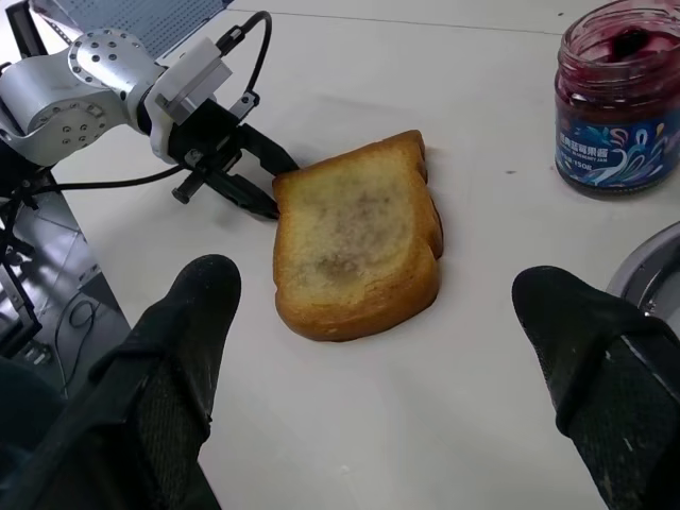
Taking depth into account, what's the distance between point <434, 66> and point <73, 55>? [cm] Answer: 28.1 centimeters
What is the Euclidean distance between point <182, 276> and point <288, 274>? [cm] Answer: 17.1 centimeters
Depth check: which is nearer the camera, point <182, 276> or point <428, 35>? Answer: Point <182, 276>
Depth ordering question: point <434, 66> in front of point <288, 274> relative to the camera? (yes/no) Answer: No
